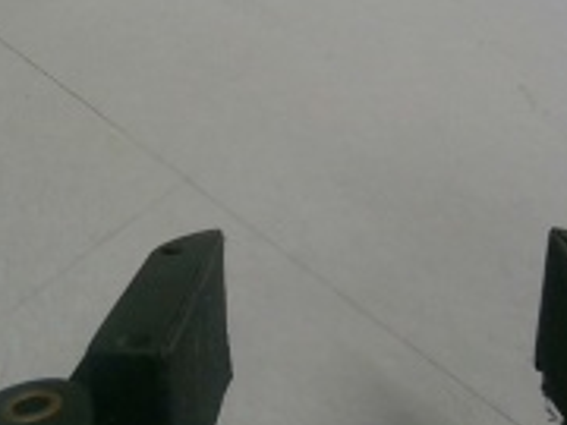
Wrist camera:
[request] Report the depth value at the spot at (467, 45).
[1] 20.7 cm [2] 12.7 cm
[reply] [1] 20.7 cm
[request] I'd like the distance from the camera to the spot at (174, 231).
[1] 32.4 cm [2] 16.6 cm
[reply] [2] 16.6 cm
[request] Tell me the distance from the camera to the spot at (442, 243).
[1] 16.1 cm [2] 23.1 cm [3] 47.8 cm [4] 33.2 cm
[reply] [1] 16.1 cm
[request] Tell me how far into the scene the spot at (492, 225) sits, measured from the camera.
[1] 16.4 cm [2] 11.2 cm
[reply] [1] 16.4 cm
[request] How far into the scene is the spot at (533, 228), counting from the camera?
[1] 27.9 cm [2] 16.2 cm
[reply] [2] 16.2 cm
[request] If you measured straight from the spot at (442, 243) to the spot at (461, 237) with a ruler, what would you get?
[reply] 0.5 cm
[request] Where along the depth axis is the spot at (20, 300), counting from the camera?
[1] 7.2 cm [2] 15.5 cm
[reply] [2] 15.5 cm
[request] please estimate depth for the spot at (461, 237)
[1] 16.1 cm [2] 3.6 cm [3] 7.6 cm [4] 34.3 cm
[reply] [1] 16.1 cm
